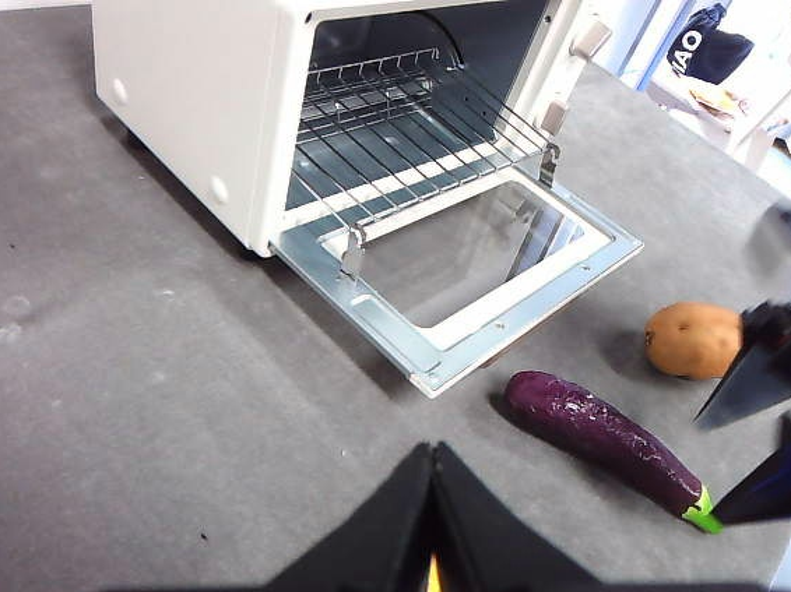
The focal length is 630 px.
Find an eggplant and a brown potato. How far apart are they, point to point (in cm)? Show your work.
Eggplant: pixel (558, 411), depth: about 42.7 cm
Brown potato: pixel (692, 338), depth: about 49.9 cm
Gap in the image plane: about 12.9 cm
Depth gap = 49.9 - 42.7 = 7.2 cm
Straight-line distance = sqrt(gap in the image plane^2 + depth gap^2) = sqrt(12.9^2 + 7.2^2) = 14.8 cm
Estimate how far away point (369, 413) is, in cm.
41.5
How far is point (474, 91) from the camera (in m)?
0.602
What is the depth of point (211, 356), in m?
0.407
